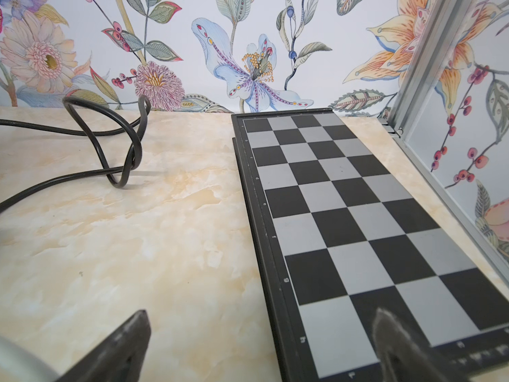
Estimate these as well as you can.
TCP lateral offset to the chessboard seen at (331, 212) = 6 centimetres right
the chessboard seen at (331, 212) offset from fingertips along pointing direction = 12 centimetres
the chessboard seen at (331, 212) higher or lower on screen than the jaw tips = higher
